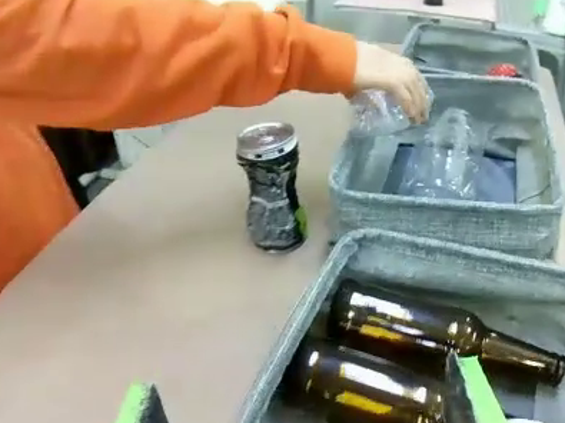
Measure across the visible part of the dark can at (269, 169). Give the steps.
Physical span ≈ 13.0 cm
Edge pixels: (264, 123), (278, 251)
Span in pixels = sqrt((278 - 264)^2 + (251 - 123)^2) = 129 px
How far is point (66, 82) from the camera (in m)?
0.387
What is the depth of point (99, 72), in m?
0.392
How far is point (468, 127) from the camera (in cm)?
64.0
